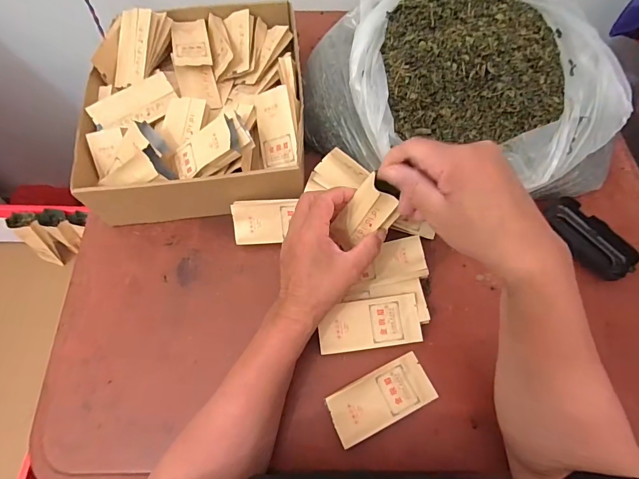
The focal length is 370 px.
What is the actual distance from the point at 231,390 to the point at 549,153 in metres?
0.40

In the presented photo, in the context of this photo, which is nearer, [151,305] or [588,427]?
[588,427]

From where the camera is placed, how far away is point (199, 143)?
0.43 meters

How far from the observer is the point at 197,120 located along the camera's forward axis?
465 mm

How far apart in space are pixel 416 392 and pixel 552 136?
0.999 feet

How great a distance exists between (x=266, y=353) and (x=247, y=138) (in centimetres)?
23.9

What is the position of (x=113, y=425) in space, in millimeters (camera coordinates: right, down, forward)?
(-223, 203, 402)

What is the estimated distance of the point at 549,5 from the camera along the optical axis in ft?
1.59

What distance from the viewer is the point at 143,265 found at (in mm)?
466

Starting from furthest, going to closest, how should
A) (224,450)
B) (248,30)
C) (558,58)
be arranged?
1. (248,30)
2. (558,58)
3. (224,450)

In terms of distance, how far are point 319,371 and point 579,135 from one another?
0.37 m

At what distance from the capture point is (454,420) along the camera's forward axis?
38.0 cm

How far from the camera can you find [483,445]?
365 millimetres

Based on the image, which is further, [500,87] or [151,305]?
[151,305]

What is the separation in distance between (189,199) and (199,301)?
15.0 cm

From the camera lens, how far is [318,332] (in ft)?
1.31

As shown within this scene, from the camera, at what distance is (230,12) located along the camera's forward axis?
0.56 m

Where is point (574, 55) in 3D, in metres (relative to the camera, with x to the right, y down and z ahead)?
(0.286, -0.207, 0.416)

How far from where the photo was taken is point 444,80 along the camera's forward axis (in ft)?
1.32

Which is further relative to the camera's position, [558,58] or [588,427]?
[558,58]

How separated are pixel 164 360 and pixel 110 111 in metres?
0.33

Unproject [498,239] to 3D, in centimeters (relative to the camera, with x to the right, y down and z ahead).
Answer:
(11.9, 0.0, 24.7)

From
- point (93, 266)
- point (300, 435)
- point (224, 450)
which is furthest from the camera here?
point (93, 266)
